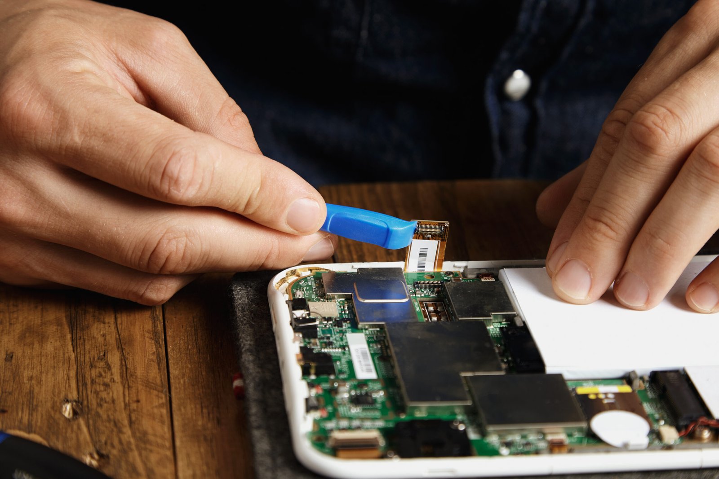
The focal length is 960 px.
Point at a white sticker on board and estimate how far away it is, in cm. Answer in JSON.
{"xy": [361, 356], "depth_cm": 25.4}
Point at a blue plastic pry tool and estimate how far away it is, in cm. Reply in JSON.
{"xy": [369, 226], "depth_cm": 28.2}
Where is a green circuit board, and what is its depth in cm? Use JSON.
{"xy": [467, 391], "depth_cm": 24.3}
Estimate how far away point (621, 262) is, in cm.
27.9
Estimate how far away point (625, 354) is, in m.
0.255
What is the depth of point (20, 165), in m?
0.274
